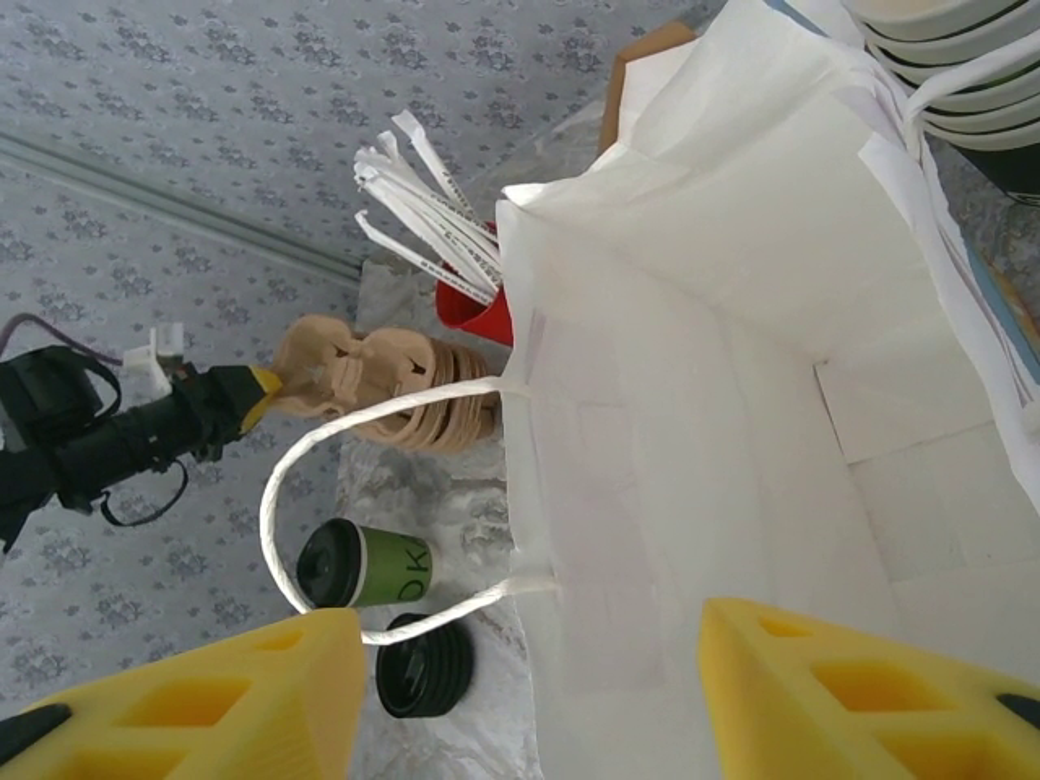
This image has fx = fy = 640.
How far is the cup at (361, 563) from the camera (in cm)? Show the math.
Actual size: about 13.4 cm
Opposite edges: (298, 563), (434, 563)
Size in the image = 434 - 298 = 136 px
Distance = focal length * actual size / size in the image = 640 * 13.4 / 136 = 63.1 cm
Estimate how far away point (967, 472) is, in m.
0.333
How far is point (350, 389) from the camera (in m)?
0.625
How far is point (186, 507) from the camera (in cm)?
81.5
